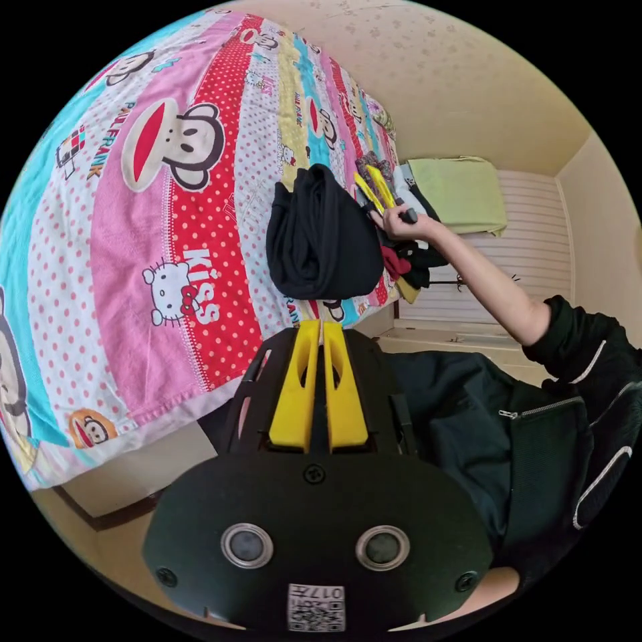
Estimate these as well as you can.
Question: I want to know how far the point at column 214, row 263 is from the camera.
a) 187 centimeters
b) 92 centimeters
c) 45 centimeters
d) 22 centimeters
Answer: d) 22 centimeters

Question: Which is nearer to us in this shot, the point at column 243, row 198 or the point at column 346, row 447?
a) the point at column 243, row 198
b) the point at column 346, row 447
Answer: b) the point at column 346, row 447

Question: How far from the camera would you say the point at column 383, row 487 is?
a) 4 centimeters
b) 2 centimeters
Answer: a) 4 centimeters

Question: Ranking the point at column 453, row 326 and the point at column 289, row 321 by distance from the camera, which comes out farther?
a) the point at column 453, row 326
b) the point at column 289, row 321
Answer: a) the point at column 453, row 326

